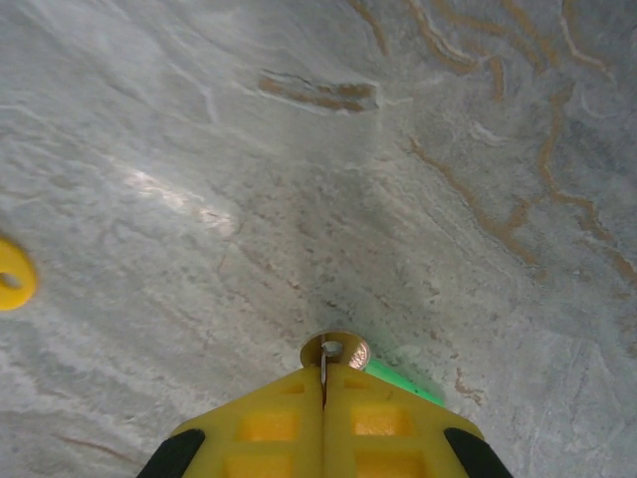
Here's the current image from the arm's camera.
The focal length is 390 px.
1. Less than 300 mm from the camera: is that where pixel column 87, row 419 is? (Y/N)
Y.
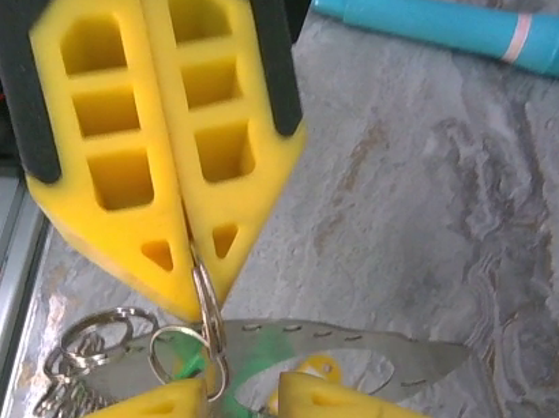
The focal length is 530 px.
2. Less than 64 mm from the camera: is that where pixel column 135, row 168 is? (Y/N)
N.
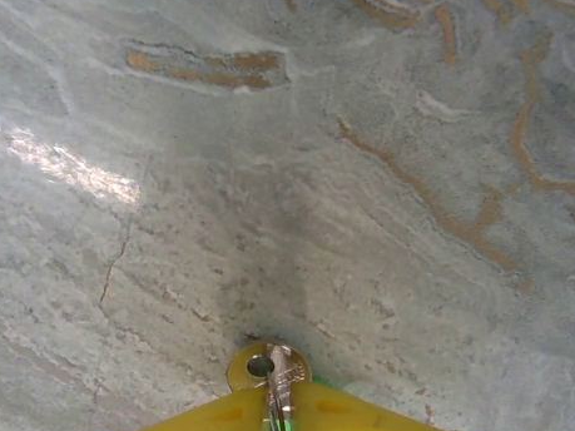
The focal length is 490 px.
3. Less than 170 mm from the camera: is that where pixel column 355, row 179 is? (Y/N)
Y.
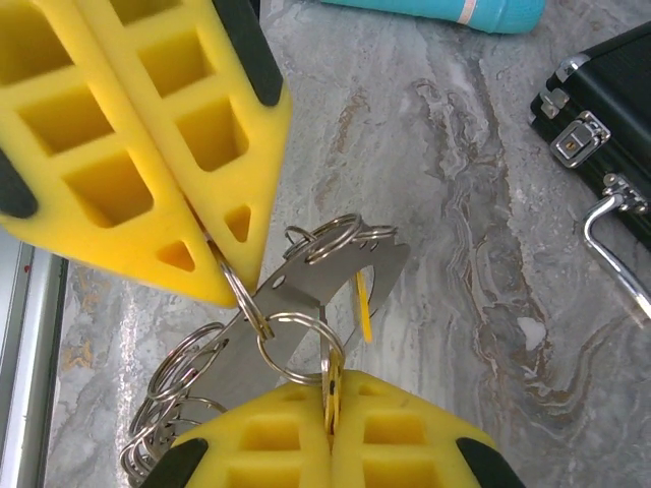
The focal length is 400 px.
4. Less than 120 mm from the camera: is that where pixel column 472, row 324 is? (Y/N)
N.
